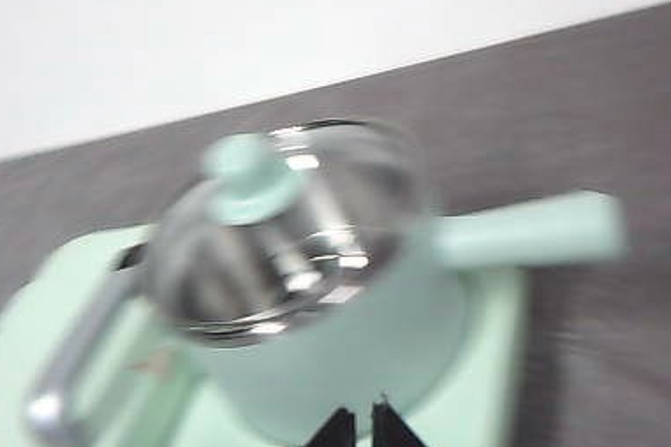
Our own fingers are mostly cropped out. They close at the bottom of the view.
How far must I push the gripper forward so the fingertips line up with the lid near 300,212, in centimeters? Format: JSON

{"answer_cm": 28.0}

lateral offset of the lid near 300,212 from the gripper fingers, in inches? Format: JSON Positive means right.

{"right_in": -1.2}

